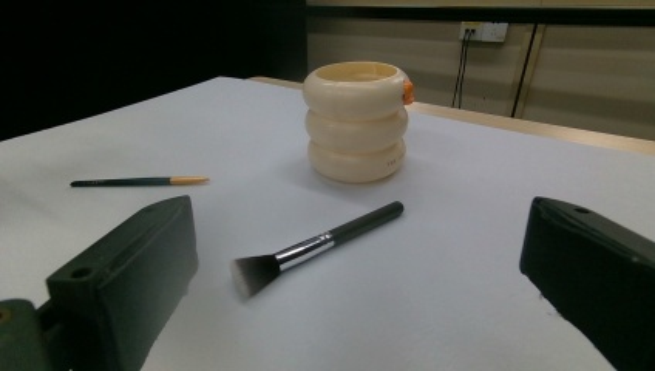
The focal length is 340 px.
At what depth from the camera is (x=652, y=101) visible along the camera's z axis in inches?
45.43

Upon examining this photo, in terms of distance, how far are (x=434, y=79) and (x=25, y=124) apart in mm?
1440

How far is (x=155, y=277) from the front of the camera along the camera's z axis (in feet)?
0.228

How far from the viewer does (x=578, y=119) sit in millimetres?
1303

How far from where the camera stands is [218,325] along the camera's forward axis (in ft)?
0.666

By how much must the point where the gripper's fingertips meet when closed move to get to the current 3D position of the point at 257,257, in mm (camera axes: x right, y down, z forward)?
(-56, 41, 117)

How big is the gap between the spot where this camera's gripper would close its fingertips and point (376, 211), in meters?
0.168

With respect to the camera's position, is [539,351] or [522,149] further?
[522,149]

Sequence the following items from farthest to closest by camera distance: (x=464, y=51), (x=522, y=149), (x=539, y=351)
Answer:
(x=464, y=51) → (x=522, y=149) → (x=539, y=351)

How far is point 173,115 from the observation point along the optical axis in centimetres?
53.0

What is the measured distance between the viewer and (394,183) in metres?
0.331

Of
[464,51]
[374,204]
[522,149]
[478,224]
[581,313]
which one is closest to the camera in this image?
[581,313]

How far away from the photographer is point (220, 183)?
34.6 cm

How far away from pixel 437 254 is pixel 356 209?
0.265 ft

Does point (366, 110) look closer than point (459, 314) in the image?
No

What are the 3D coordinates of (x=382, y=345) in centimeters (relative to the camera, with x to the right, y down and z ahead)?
(3.1, 9.0, 18.7)

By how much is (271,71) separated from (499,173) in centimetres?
113.1

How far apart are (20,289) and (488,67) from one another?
156.9 cm

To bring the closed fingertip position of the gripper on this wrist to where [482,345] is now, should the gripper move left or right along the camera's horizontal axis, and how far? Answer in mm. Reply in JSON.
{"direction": "right", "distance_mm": 78}

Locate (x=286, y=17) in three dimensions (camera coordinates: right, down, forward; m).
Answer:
(-0.154, -0.650, 1.293)

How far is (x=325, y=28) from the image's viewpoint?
66.67 inches

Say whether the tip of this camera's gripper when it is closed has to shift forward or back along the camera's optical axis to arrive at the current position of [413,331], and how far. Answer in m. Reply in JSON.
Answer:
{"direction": "forward", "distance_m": 0.081}

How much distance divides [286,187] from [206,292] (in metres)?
0.135

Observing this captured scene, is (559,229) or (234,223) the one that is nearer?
(559,229)

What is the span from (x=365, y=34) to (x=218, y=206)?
151.3 centimetres

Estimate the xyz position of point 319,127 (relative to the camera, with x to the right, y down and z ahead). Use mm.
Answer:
(-7, -54, 314)

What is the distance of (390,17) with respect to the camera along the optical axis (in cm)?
114.6
